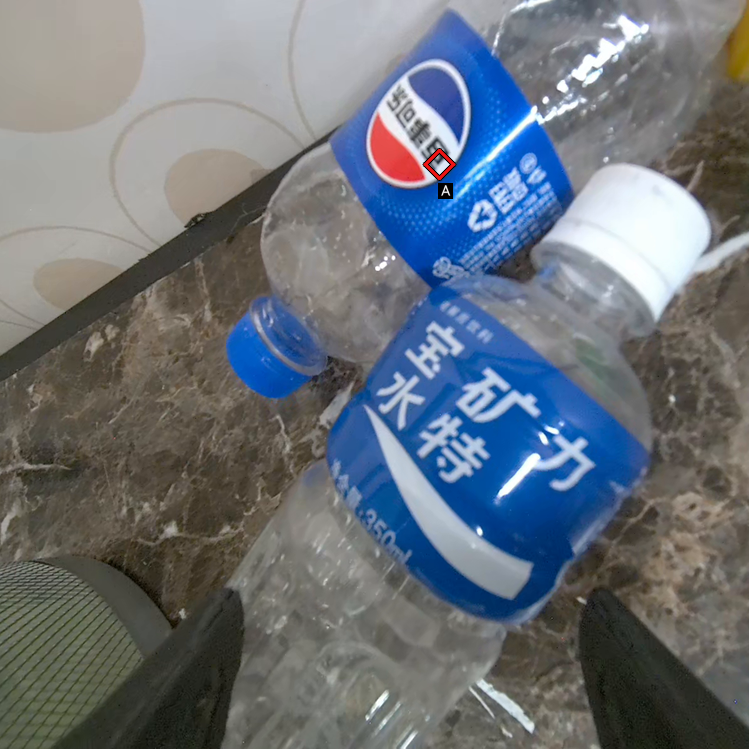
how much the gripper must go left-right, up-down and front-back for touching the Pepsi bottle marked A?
0.008m right, then 0.085m up, then 0.045m forward.
